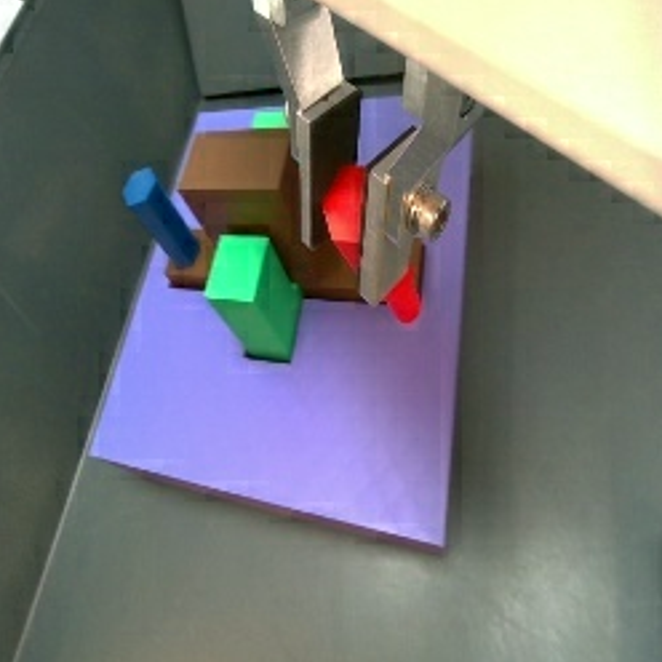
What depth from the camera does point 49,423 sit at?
32.3 cm

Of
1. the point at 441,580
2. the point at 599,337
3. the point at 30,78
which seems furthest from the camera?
the point at 30,78

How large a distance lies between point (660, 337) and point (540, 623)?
152 mm

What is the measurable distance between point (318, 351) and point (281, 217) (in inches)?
2.77

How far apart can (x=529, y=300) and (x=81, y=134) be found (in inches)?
14.64

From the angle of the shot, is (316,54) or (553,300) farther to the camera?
(553,300)

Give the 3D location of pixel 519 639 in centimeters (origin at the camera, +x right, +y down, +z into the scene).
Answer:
(10.3, 12.7, 22.8)

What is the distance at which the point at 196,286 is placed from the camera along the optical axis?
29.9 cm

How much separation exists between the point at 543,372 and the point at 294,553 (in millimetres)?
185

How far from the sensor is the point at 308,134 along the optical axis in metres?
0.131

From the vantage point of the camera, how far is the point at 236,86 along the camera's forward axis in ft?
1.438

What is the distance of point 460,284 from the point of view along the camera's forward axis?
249 mm

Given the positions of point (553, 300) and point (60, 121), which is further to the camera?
point (60, 121)

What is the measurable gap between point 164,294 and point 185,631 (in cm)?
17.5

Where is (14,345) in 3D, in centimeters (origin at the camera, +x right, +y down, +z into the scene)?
(-23.5, 0.8, 30.5)

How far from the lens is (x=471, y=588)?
0.242 meters

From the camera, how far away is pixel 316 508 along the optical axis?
22.6 centimetres

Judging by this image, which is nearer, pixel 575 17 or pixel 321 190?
pixel 575 17

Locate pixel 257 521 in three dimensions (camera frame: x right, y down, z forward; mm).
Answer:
(-51, 99, 287)

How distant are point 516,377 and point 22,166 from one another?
377 mm

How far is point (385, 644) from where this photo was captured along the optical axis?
24.3 centimetres

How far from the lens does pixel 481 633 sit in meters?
0.233

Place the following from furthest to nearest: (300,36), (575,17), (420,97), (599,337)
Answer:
(599,337), (300,36), (420,97), (575,17)
